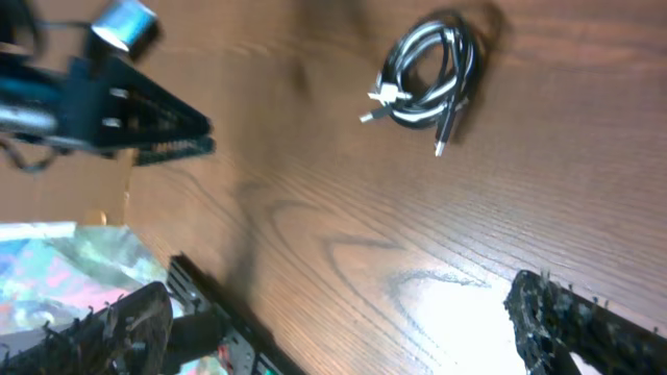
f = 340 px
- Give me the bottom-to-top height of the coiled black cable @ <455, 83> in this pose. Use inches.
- about 1.5 inches
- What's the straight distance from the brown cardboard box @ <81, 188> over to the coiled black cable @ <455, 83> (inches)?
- about 34.9 inches
